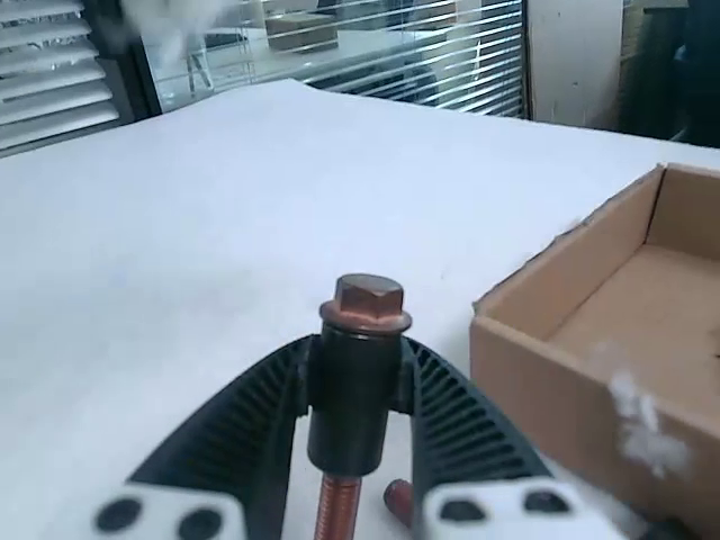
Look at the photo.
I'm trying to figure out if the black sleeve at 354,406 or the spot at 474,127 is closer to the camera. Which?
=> The black sleeve at 354,406.
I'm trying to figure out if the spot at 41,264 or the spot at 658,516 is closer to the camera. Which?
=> The spot at 658,516.
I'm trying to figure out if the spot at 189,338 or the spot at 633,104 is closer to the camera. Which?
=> The spot at 189,338.
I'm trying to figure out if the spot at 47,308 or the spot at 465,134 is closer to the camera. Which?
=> The spot at 47,308.
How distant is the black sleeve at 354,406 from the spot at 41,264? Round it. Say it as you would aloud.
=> Twenty-nine centimetres.
